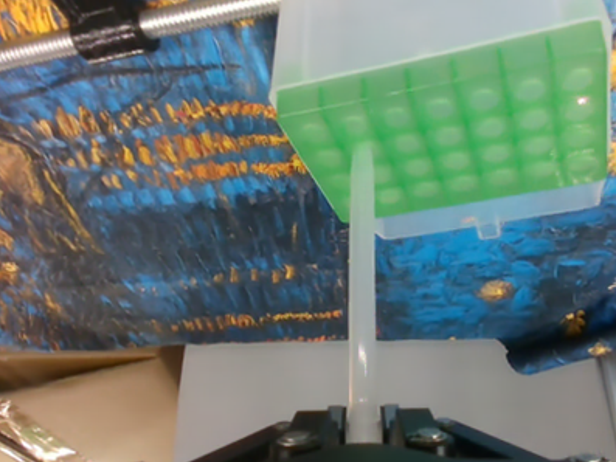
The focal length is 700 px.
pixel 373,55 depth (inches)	10.2
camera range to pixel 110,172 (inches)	21.2
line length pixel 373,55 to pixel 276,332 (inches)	22.8
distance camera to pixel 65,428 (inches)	55.3
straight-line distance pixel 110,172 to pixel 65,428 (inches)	39.9
